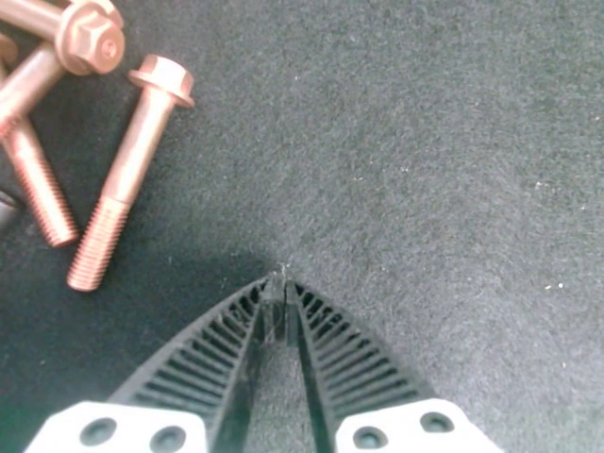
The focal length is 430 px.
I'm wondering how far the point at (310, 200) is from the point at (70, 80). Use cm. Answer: Around 9.3 cm
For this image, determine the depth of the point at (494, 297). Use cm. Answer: Around 13.9 cm
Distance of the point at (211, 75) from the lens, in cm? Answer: Around 14.7 cm
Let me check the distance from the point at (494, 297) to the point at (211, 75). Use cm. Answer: Around 11.9 cm
